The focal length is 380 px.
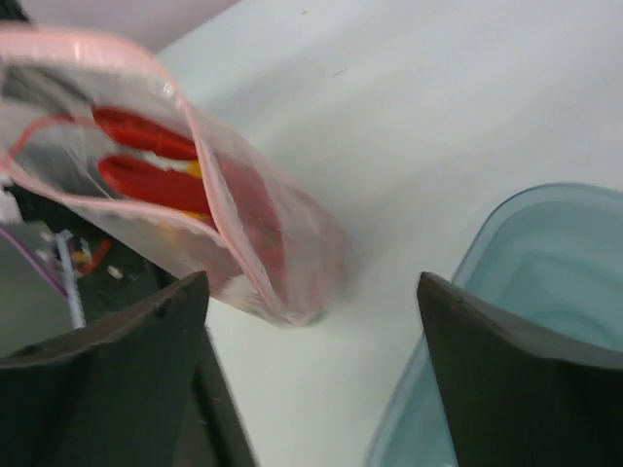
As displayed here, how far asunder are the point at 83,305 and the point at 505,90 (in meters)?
0.62

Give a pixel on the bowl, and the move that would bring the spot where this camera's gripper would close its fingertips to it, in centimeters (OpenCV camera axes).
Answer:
(527, 281), offset (22.2, 3.1, 24.7)

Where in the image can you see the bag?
[195, 185]

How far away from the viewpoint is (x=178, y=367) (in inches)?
4.55

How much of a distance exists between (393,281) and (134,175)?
0.965 ft

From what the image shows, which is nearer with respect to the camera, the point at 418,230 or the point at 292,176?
the point at 418,230

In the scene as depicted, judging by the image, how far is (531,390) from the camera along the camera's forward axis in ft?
0.23

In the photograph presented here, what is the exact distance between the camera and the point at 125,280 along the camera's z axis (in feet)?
1.68

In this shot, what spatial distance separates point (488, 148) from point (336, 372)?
316 millimetres

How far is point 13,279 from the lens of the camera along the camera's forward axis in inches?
22.30

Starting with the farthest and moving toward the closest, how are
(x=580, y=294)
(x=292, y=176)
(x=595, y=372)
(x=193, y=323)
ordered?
(x=292, y=176) → (x=580, y=294) → (x=193, y=323) → (x=595, y=372)

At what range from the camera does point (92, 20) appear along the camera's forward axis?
0.61 m

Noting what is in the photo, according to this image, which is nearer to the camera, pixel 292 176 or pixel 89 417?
pixel 89 417

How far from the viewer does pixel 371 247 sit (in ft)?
1.48

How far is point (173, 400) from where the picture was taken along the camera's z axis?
0.369ft

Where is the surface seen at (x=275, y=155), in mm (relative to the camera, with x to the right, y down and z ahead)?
(-55, -111, 523)

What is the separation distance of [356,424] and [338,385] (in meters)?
0.04

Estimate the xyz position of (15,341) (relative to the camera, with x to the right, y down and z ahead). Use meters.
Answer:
(-0.424, 0.150, 0.530)

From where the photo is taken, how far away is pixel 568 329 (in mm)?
372
